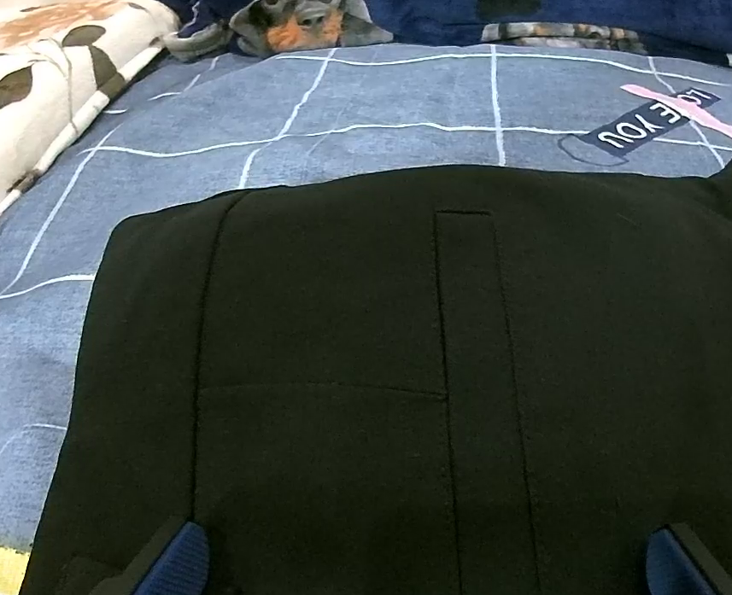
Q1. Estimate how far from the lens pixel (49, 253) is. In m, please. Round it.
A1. 0.24

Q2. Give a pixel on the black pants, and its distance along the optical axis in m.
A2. (595, 407), 0.12 m

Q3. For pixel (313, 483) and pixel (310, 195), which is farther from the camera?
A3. pixel (310, 195)

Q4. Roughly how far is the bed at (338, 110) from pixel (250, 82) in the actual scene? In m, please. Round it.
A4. 0.10

